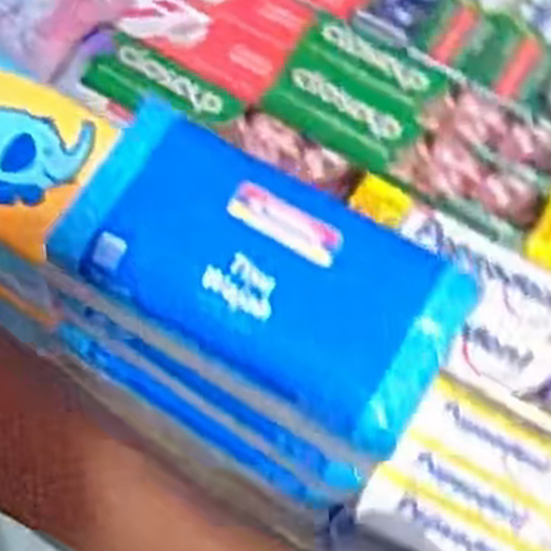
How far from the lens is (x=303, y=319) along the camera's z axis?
51.3 cm

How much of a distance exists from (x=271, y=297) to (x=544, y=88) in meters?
0.31

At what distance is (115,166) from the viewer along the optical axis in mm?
534

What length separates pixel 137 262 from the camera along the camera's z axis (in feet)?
1.70

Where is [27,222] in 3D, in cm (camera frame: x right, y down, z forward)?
(-12.7, -2.7, 55.2)

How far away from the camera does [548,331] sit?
67.8cm

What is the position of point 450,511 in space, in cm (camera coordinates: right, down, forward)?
(8.7, 11.9, 58.6)

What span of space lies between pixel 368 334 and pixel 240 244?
0.07 metres

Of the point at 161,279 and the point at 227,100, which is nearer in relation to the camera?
the point at 161,279

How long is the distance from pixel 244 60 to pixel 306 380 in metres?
0.29

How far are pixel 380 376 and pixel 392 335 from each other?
0.062ft

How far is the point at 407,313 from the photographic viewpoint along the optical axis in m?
0.51

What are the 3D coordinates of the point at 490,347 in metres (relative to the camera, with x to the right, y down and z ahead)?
(0.123, 0.041, 0.666)

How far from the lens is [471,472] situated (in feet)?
2.05

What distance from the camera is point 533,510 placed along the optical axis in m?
0.62

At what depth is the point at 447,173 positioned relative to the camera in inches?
28.00

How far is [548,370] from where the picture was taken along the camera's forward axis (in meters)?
0.67

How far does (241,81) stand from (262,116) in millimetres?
30

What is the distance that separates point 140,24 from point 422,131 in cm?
20.0

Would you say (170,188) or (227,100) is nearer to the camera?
(170,188)
